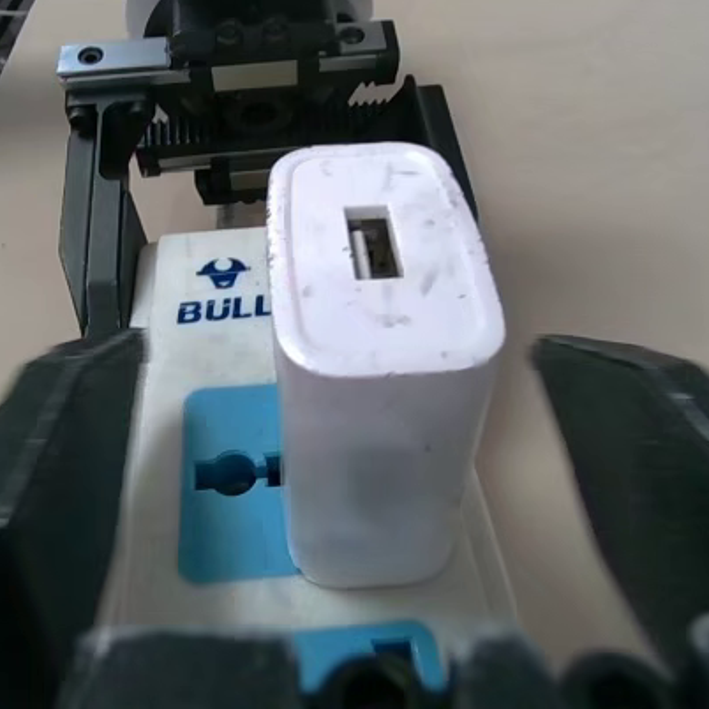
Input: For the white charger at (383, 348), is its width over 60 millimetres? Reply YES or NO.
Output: NO
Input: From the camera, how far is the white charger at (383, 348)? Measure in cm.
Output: 7.4
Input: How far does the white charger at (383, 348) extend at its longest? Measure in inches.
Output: 2.4
